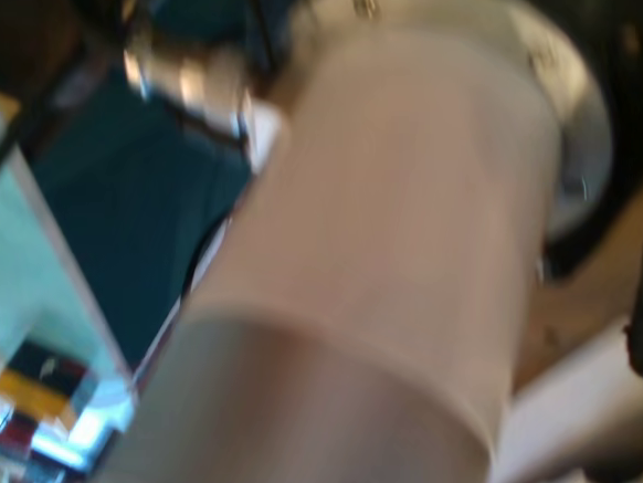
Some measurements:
> delta depth pixel (x=102, y=337) vs pixel (x=264, y=172)?
A: 127.6 cm
B: 77.5 cm
C: 28.6 cm
D: 47.1 cm
D
> From the camera, how far is the white arm segment @ (x=406, y=224)?
A: 10.3 cm
B: 16.0 cm
C: 24.9 cm
D: 6.7 cm
B
> Depth check: which is nearer the camera, pixel (x=536, y=107) or pixel (x=453, y=205)?
A: pixel (x=453, y=205)
B: pixel (x=536, y=107)
A
> how far away is pixel (x=512, y=196) from the camera in this shot
A: 17.9 cm
B: 33.8 cm
A
> I need the actual distance from pixel (x=556, y=77) to pixel (x=264, y=172), not the on-screen one.
A: 15.1 cm
B: 9.1 cm
B
